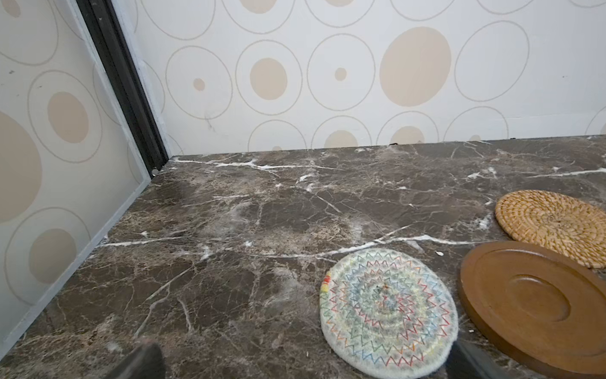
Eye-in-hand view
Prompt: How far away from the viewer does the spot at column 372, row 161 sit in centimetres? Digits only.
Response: 41.5

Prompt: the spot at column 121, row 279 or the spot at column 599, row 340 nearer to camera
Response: spot at column 599, row 340

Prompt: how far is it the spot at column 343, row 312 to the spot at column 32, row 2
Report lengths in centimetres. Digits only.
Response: 44.4

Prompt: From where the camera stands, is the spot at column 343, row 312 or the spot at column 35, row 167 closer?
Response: spot at column 343, row 312

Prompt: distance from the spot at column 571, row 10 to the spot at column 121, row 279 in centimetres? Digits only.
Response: 63.3

